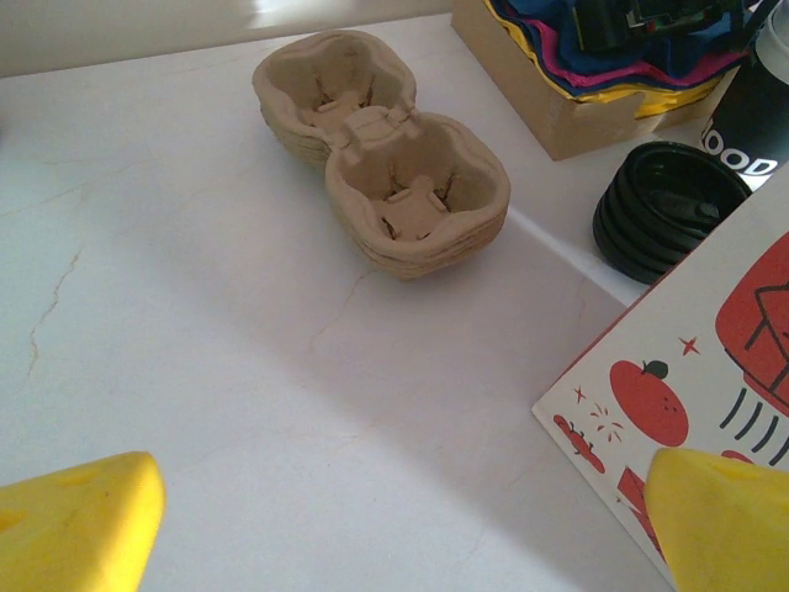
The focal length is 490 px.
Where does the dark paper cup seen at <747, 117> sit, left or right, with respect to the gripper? right
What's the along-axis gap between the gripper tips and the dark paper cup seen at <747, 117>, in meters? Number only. 0.306
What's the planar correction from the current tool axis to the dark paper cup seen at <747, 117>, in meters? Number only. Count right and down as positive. (0.254, -0.037)
